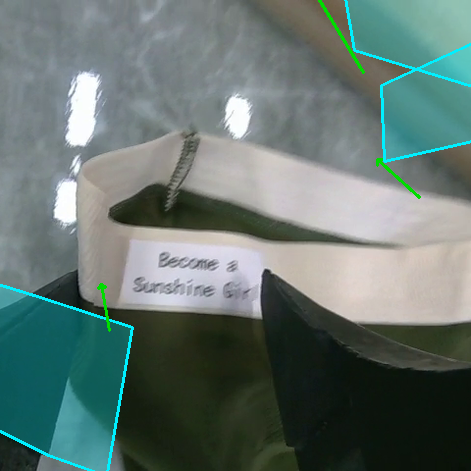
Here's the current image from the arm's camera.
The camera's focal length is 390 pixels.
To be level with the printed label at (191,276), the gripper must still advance 0.5cm.
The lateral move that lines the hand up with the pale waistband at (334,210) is 7.9cm to the right.
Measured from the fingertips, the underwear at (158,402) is 6.3cm away.
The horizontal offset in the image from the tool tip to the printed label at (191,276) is 0.8cm to the right.
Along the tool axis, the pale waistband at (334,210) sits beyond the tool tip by 5.0cm.
